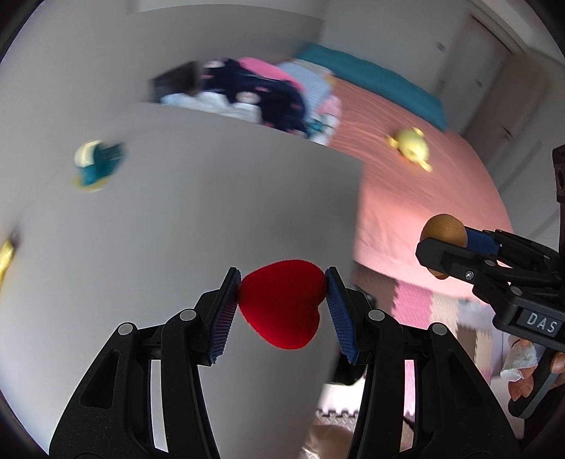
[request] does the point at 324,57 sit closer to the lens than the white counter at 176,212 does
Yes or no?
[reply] No.
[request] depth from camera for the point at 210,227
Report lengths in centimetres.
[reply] Roughly 23 cm.
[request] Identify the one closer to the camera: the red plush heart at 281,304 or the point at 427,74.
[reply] The red plush heart at 281,304.
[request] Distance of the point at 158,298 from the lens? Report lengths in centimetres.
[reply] Roughly 17 cm.
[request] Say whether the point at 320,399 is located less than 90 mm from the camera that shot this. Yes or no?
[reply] No.
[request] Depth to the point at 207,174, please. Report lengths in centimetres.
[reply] Roughly 27 cm.
